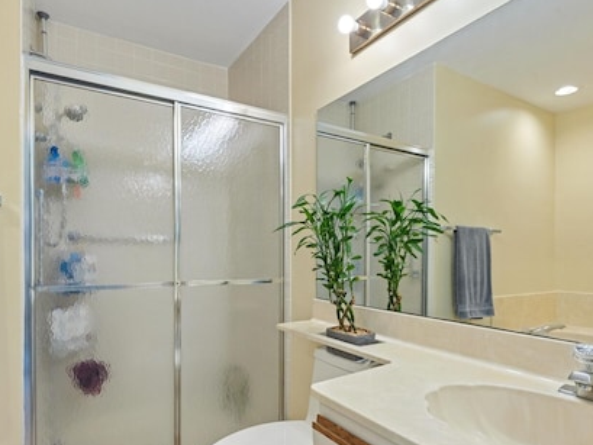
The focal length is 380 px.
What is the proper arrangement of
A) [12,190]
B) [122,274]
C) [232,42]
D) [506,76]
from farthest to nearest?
1. [232,42]
2. [122,274]
3. [12,190]
4. [506,76]

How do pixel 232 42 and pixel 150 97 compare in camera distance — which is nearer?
pixel 150 97

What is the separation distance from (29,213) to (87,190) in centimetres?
25

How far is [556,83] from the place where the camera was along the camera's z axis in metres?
1.05

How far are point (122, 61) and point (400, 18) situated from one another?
1867mm

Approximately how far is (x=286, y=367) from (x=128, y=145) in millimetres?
1405

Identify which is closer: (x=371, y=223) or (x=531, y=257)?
(x=531, y=257)

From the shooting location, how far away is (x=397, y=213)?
4.51 feet

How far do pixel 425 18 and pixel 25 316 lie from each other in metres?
1.84

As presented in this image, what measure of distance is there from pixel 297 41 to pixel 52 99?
120 centimetres

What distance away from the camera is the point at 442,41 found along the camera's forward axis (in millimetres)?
1307

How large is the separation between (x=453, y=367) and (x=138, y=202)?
1.47 meters

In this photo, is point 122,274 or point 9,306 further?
point 122,274

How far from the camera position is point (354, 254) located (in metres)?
1.57

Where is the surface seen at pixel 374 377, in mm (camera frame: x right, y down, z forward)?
(200, 403, 943)

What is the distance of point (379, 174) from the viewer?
5.06ft

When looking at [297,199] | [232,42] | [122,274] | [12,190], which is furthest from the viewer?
[232,42]

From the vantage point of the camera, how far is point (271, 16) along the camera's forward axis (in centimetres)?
228

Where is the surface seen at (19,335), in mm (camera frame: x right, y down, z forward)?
(-1042, 429, 1351)

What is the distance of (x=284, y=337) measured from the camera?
2.07 m

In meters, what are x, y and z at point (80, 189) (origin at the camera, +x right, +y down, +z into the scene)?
(-0.94, -0.14, 1.62)

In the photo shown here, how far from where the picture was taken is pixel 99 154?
5.53 feet

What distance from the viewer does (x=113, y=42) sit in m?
2.48
